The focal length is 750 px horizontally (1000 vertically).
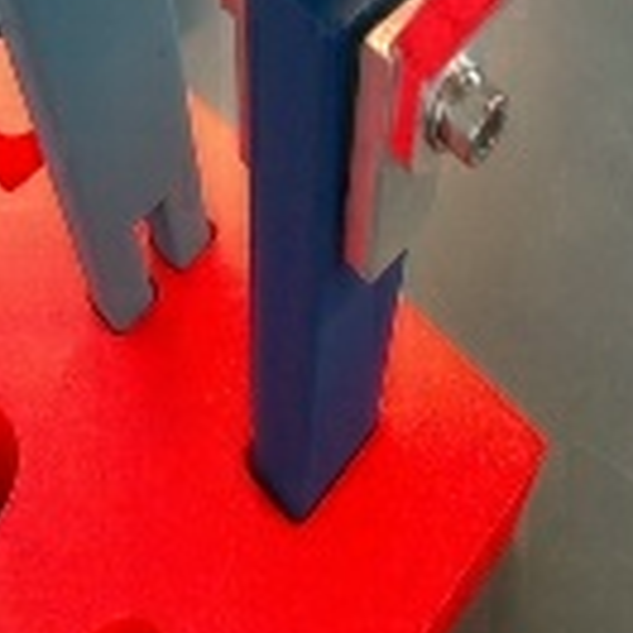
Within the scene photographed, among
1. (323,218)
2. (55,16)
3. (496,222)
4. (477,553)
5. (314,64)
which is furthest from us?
(496,222)

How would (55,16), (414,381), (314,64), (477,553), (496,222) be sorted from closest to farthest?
(314,64), (55,16), (477,553), (414,381), (496,222)

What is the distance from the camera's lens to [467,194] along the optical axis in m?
0.316

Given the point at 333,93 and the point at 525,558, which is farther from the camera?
the point at 525,558

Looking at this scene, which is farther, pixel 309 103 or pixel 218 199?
pixel 218 199

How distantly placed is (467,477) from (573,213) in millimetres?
136

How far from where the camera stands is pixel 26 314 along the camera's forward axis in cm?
23.3

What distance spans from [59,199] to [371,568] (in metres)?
0.111

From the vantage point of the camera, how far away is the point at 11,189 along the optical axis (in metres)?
0.269

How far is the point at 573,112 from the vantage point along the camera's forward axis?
335 millimetres

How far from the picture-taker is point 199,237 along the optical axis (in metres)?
0.238

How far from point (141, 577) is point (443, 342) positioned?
101 mm

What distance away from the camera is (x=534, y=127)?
332 mm

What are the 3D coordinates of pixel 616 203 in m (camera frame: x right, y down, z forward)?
(0.122, -0.035, 0.313)

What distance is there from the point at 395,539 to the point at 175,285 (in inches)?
3.60

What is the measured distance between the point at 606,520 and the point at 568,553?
1.7cm

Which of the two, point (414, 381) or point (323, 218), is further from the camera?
point (414, 381)

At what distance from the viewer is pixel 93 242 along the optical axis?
0.205 m

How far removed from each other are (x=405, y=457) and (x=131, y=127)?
101 millimetres

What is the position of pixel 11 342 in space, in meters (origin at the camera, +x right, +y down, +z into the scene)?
(-0.094, 0.006, 0.228)

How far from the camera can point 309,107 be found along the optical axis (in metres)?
0.118

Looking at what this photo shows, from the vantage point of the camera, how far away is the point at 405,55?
0.106 m

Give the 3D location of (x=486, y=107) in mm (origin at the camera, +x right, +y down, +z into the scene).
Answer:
(24, -22, 106)
